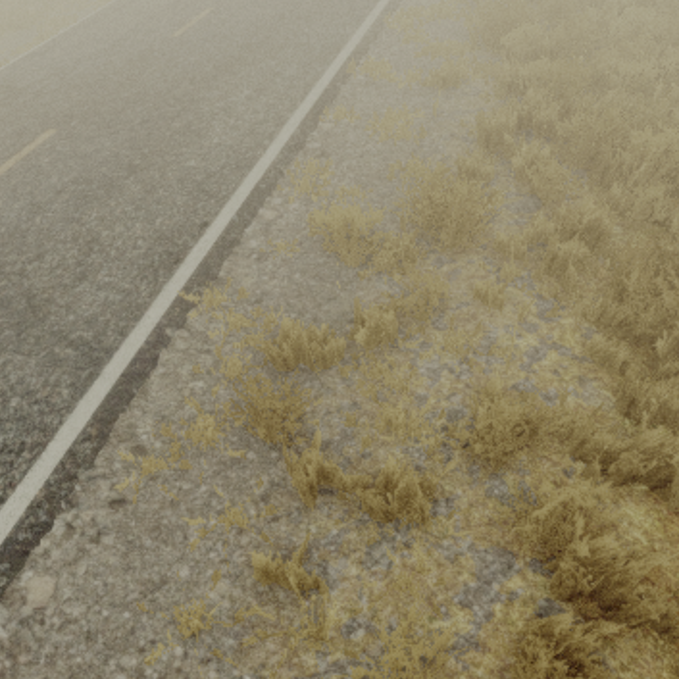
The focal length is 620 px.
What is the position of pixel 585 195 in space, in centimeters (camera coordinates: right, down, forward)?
(251, -150, 701)

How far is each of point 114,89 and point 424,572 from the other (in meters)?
9.31

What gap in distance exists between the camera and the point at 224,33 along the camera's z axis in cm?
1160

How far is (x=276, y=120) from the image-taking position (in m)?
8.61

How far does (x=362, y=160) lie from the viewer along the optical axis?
7871mm

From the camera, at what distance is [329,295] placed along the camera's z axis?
5881 millimetres

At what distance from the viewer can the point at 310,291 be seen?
19.5 feet

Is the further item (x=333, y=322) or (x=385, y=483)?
(x=333, y=322)

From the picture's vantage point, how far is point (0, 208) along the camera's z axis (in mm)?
7152

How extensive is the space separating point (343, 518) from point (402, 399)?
1.14 metres

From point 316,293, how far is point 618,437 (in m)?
2.75

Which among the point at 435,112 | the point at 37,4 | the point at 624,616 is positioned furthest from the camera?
the point at 37,4

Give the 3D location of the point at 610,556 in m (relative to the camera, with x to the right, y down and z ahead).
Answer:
(1.44, 1.19, 3.57)

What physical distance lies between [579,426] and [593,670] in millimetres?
1636

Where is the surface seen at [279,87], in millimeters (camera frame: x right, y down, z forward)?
(-971, -3802, 9465)

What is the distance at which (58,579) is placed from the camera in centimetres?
375

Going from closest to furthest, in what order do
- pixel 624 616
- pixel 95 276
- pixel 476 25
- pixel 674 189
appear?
pixel 624 616 < pixel 95 276 < pixel 674 189 < pixel 476 25

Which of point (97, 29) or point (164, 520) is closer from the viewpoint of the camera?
point (164, 520)

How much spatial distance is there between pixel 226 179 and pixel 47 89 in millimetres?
5367

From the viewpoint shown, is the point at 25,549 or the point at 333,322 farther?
the point at 333,322

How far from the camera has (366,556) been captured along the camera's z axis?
3870mm

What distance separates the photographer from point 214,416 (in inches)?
187

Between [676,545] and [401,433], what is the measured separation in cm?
177
